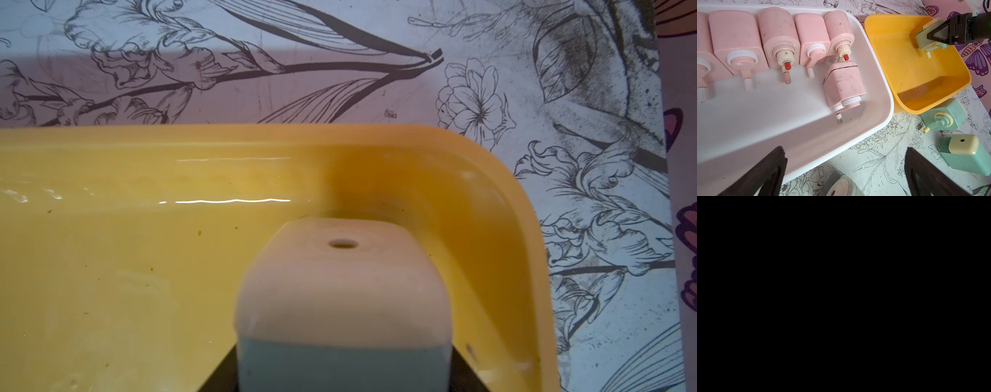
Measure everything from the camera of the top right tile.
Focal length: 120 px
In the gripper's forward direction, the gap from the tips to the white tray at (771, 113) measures 110 mm.
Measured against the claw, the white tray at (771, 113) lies left.
